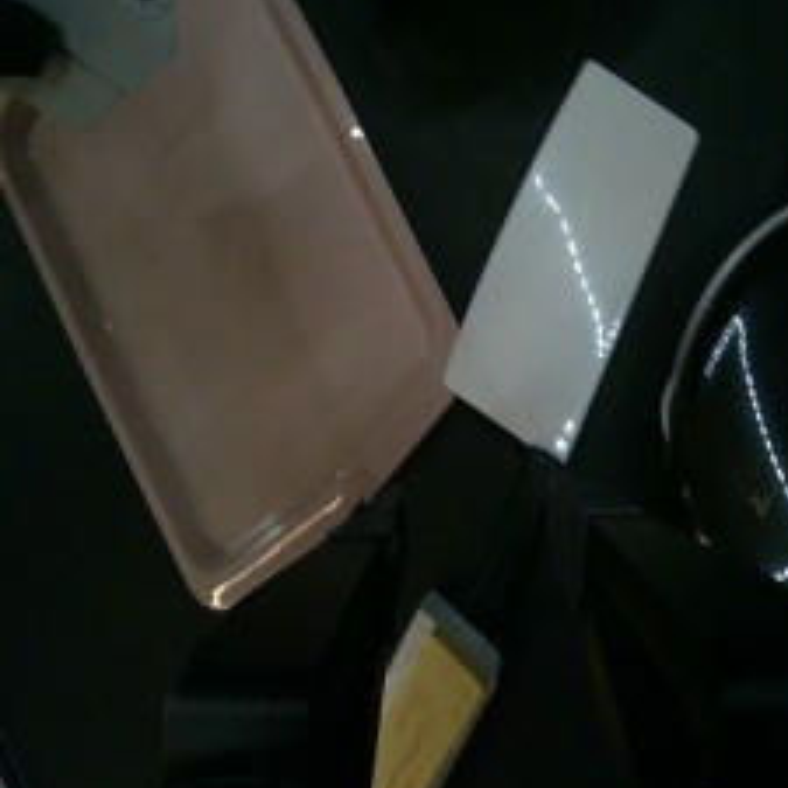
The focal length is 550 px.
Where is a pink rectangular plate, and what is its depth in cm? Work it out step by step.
Location: (239, 288)
Edges: (82, 359), (394, 206)
Apparent size = sqrt((394 - 82)^2 + (359 - 206)^2) = 347 px
Physical size ≈ 16.4 cm
Depth = focal length * physical size / apparent size = 550 * 16.4 / 347 = 26.0 cm
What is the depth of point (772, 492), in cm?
17.8
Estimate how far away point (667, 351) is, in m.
0.214
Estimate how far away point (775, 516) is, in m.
0.178
